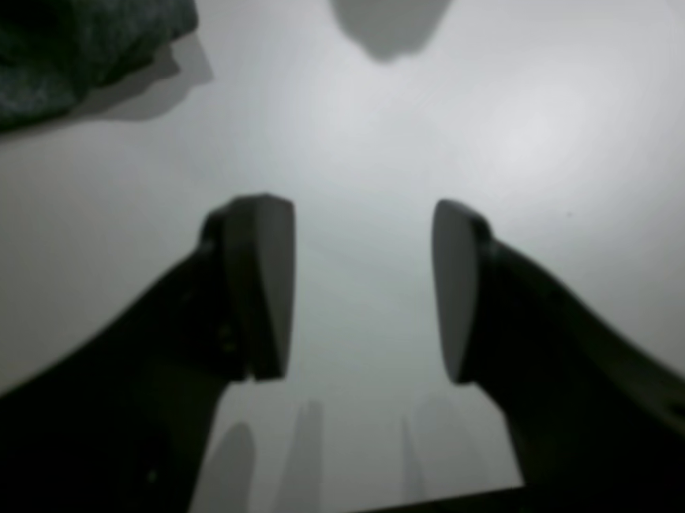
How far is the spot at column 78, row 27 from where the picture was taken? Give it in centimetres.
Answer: Approx. 18.0 centimetres.
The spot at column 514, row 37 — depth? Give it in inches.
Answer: Approx. 10.9 inches.
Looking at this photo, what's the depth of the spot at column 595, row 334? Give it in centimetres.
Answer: Approx. 6.4 centimetres.
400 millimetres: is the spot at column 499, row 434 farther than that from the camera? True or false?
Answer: False.
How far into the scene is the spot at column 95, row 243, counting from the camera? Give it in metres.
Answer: Approx. 0.182 metres.
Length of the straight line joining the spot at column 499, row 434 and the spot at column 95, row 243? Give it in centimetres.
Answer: Approx. 21.6 centimetres.
